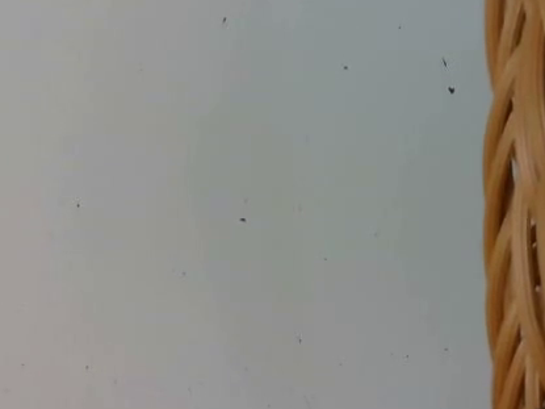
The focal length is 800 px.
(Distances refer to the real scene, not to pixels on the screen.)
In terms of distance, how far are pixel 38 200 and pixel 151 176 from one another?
3.4 cm

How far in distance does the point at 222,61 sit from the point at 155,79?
0.076ft

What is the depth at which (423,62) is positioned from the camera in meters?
0.293

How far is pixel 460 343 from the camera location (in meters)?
0.285

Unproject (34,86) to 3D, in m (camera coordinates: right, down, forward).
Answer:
(-0.069, -0.034, 0.243)

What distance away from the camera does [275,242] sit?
0.264m

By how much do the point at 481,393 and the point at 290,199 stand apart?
0.328ft

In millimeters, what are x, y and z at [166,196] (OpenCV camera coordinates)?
(-33, -2, 253)

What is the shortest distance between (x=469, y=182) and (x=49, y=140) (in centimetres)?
14.8

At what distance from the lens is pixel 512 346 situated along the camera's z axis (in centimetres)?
12.6

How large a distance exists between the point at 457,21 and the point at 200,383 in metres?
0.162

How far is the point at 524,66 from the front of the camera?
0.113 m

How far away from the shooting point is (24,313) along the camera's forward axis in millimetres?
234

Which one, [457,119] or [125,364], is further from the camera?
[457,119]

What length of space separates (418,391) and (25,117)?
0.512 ft

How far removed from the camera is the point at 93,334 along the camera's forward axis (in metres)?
0.240

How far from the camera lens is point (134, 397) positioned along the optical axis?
0.242 metres

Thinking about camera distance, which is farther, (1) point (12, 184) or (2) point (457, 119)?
(2) point (457, 119)

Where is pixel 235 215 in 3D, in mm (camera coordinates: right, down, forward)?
(-12, 3, 260)

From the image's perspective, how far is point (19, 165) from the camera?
0.239m
